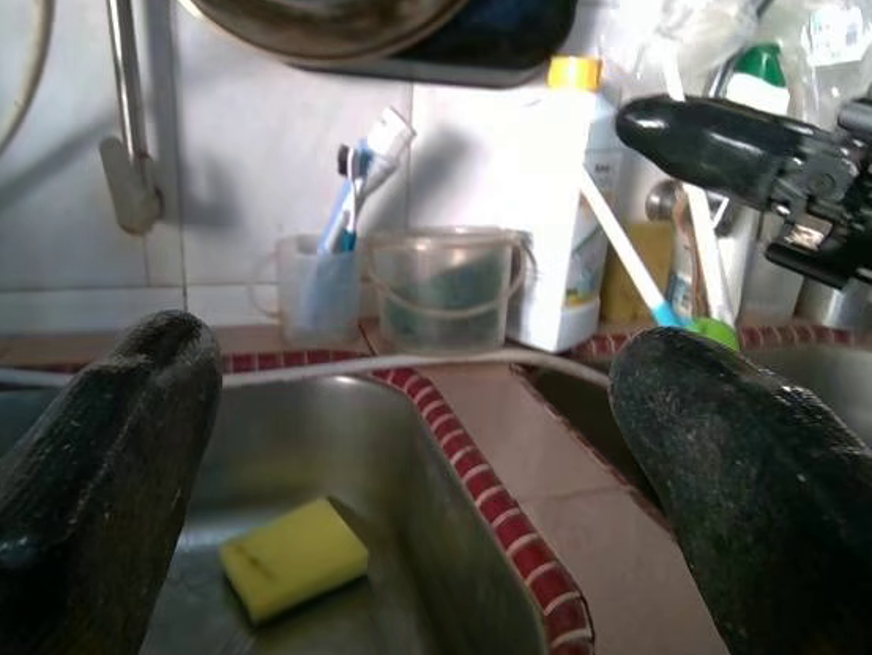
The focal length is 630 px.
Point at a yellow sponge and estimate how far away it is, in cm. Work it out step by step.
Position in the image: (306, 553)
Edge pixels: (234, 587), (351, 531)
Size in the image = sqrt((351 - 234)^2 + (587 - 531)^2) = 130 px
True size ≈ 9.4 cm
Distance from the camera = focal length * true size / size in the image = 630 * 9.4 / 130 = 45.6 cm
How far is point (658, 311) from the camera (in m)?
0.36
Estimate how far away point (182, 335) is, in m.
0.09
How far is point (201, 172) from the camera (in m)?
0.52
